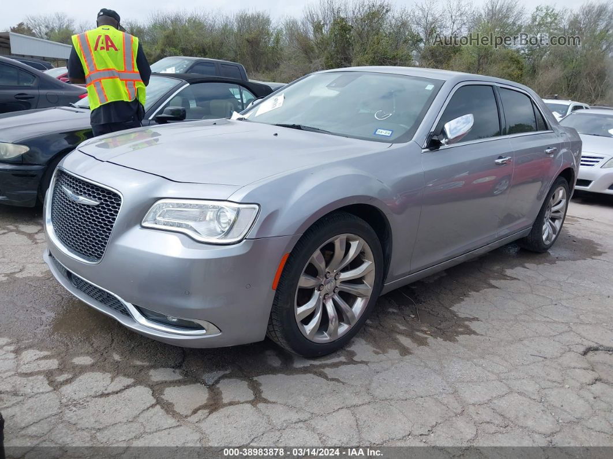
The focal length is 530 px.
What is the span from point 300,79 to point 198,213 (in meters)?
2.39

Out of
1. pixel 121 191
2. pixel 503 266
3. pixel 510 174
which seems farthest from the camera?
pixel 503 266

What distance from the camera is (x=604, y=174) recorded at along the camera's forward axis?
27.5 feet

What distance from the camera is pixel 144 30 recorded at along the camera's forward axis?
1845 inches

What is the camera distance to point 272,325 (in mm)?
2656

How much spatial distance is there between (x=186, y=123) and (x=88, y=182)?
1329 mm

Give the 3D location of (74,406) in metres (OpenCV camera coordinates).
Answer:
(-1.04, 0.79, 2.38)

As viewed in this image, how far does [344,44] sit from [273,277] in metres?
29.7

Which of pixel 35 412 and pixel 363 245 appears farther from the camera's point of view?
pixel 363 245

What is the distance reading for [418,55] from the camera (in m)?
29.7

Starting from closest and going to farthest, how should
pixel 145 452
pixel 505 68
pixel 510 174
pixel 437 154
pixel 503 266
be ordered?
pixel 145 452
pixel 437 154
pixel 510 174
pixel 503 266
pixel 505 68

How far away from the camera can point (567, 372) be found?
310cm

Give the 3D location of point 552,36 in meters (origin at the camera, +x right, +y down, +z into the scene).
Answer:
(14.19, -11.11, 30.70)

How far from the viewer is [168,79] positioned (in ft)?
20.1

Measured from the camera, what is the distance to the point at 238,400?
2529 millimetres

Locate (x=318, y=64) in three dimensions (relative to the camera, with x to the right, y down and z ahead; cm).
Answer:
(74, -976, 3159)

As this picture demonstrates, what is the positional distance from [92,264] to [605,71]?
106 feet

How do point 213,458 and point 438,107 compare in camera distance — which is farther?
point 438,107

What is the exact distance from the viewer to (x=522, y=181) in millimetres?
4336

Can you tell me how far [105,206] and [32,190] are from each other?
264 cm

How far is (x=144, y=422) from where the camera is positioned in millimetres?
2312

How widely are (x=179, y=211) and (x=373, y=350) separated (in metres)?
1.43
